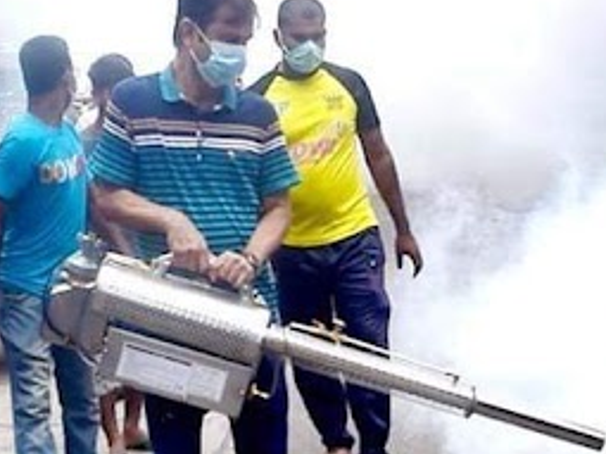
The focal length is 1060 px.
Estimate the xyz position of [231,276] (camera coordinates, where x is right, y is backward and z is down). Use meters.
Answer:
(-0.18, -2.71, 0.13)

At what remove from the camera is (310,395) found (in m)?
4.33

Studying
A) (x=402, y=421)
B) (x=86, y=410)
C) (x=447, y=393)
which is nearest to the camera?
(x=447, y=393)

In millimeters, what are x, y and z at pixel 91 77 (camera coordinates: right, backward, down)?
(-964, -4928, -686)

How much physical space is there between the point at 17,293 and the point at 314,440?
5.40 ft

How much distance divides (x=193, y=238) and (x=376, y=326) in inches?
60.4

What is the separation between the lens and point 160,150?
2962mm

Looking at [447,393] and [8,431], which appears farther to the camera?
[8,431]

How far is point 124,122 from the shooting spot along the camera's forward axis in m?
2.97

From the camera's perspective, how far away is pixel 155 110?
2.96 meters

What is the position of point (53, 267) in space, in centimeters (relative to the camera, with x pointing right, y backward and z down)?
(-88, -381, 14)

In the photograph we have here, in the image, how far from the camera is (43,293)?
12.4 feet

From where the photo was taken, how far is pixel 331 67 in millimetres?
4212

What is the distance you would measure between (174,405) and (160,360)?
0.87 ft

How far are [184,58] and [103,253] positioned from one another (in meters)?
0.59

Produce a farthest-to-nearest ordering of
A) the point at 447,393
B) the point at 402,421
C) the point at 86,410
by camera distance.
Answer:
the point at 402,421, the point at 86,410, the point at 447,393

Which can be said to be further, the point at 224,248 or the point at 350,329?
the point at 350,329

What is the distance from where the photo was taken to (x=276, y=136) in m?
3.11

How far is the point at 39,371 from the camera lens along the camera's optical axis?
3.79 meters

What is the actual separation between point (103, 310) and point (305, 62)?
167 cm

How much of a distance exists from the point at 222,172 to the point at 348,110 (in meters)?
1.21

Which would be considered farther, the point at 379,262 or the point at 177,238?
the point at 379,262

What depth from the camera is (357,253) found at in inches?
162
